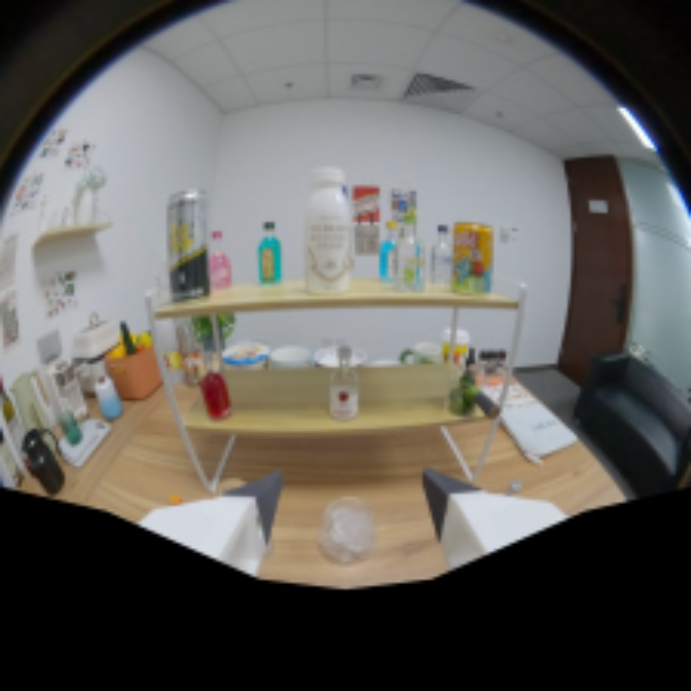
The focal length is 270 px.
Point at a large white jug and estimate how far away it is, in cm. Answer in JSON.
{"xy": [328, 232], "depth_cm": 27.2}
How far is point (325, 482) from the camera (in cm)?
43.9
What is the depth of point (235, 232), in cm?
188.3
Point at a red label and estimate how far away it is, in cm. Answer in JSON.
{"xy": [343, 396], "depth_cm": 34.4}
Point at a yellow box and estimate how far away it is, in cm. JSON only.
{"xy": [473, 257], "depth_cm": 28.9}
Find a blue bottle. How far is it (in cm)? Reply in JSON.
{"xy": [269, 251], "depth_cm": 37.9}
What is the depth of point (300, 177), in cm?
176.2
